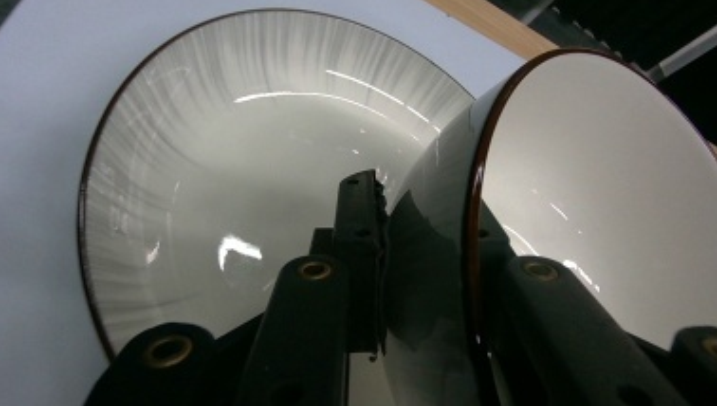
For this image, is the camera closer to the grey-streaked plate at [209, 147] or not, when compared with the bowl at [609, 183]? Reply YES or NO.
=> YES
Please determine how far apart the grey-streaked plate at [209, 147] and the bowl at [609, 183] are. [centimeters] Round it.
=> 16
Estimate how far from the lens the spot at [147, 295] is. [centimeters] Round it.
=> 11
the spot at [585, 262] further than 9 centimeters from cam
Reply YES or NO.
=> YES
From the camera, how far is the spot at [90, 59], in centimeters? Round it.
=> 14
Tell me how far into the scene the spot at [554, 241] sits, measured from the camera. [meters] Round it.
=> 0.18
